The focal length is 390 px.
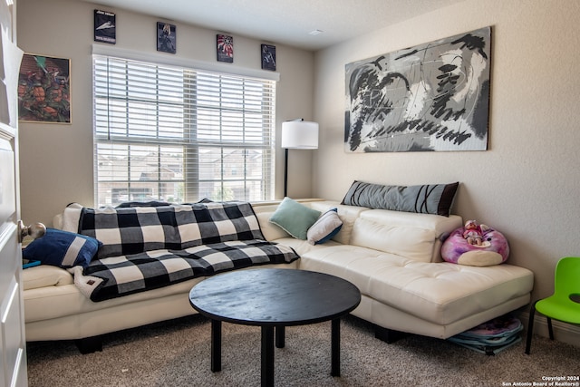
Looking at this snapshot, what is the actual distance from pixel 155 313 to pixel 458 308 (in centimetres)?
189

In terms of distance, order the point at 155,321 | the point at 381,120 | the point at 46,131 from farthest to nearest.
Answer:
1. the point at 381,120
2. the point at 46,131
3. the point at 155,321

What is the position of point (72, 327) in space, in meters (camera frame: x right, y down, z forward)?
(-1.28, 0.79, 2.30)

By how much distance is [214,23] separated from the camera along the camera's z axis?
3.64 m

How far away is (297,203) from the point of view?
3824 millimetres

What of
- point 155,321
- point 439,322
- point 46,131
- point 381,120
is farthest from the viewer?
point 381,120

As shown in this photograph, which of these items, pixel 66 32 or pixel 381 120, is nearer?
pixel 66 32

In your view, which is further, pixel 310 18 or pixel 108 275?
pixel 310 18

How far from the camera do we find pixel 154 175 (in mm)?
3631

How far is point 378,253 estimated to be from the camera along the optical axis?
120 inches

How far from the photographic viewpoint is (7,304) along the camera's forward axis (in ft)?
3.08

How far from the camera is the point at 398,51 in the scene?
3570 mm

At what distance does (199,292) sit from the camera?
6.58 ft

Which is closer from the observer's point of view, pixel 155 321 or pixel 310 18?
pixel 155 321

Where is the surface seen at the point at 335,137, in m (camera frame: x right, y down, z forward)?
(0.51, -0.62, 4.31)

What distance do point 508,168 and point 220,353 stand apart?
2348 mm

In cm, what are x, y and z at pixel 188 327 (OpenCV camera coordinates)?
(-71, 94, 274)

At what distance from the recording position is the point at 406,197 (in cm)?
329

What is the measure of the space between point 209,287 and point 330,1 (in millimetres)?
2399

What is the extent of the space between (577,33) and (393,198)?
66.2 inches

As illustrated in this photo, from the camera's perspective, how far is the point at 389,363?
2246mm

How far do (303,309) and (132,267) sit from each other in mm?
1364

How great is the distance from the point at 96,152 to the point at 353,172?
96.6 inches
